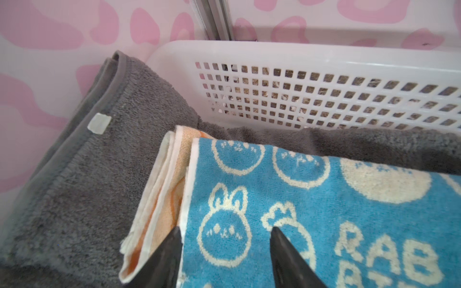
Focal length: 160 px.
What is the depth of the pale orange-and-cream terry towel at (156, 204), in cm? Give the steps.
True size: about 3.3 cm
Edge pixels: (141, 198), (178, 214)
Size in the image = sqrt((178 - 141)^2 + (214 - 198)^2) = 40 px
Distance from the camera = focal length * true size / size in the image = 160 * 3.3 / 40 = 13.2 cm
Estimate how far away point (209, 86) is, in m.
0.195
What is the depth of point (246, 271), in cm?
13.2
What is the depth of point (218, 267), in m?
0.136
